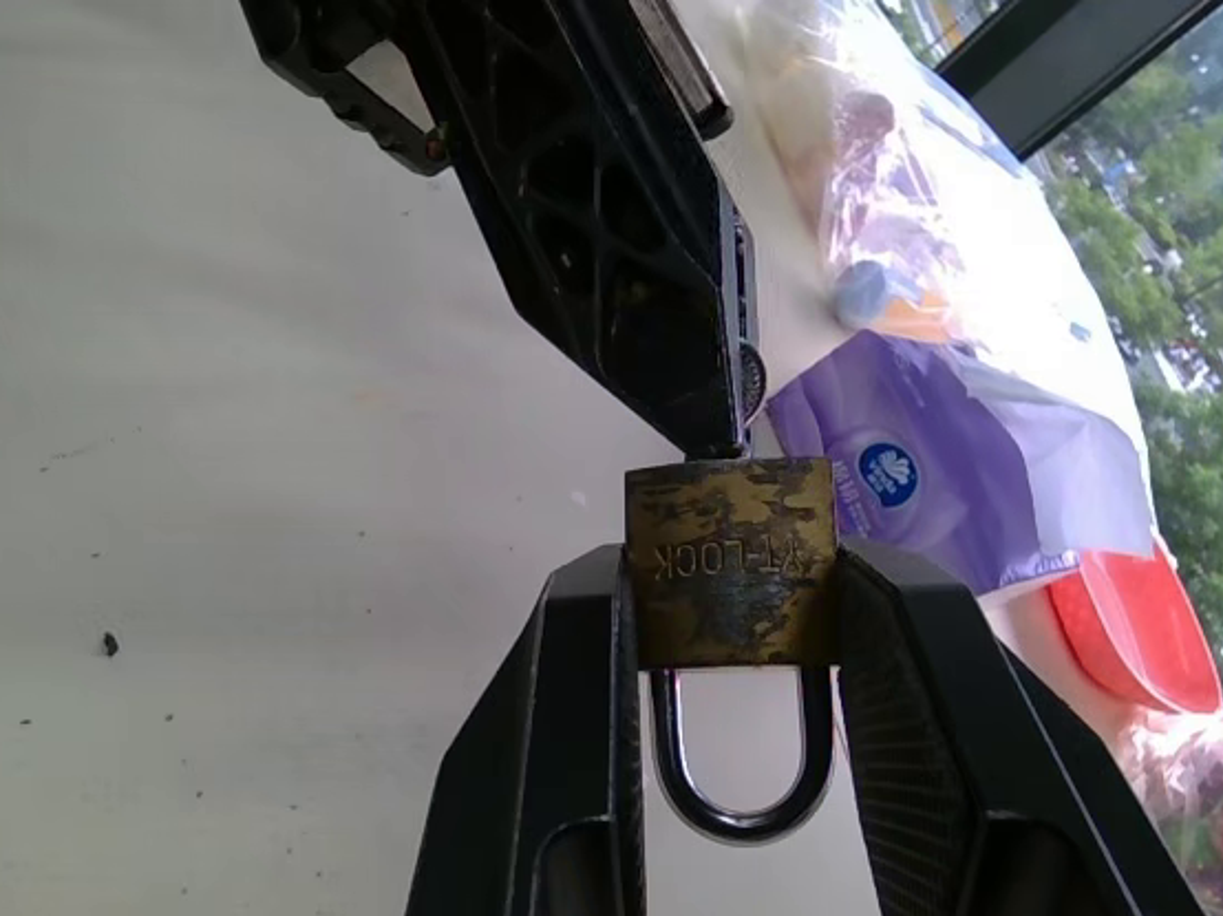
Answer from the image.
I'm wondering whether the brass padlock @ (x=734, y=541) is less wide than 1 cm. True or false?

false

